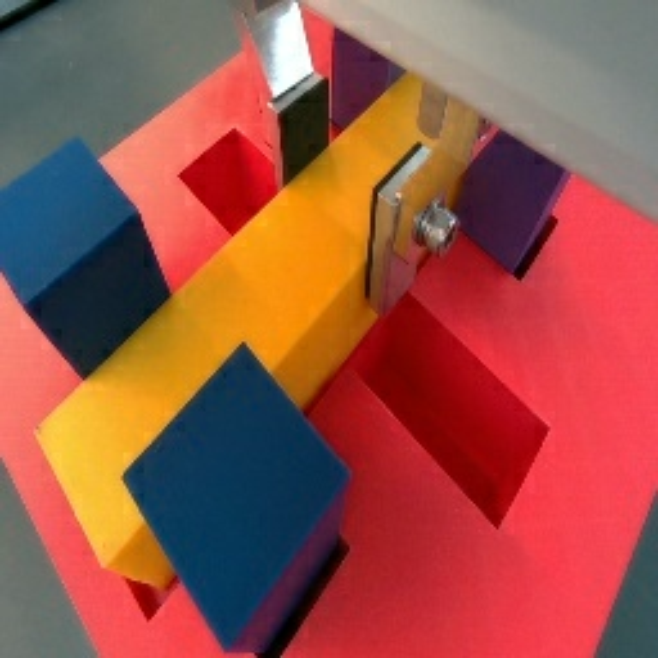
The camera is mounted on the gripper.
### Which object, the surface at (219, 602) or the surface at (507, 376), has more distance to the camera?
The surface at (507, 376).

### Let me know the depth of the surface at (212, 605).
2.6 inches.

### How far back from the lens is the surface at (101, 132)?
10.5 inches.

### how far is the surface at (507, 376) from the surface at (140, 294) in real life
4.8 inches.

### How far does the camera sit from the surface at (140, 294)?
4.2 inches.

### Camera-wise, the surface at (296, 533) or the surface at (160, 173), which is closer?
The surface at (296, 533).

### In the actual world, the surface at (296, 533) is how far from the surface at (219, 602)?
0.6 inches.

### In the actual world, the surface at (212, 605) is how far from the surface at (160, 173)?
6.0 inches.

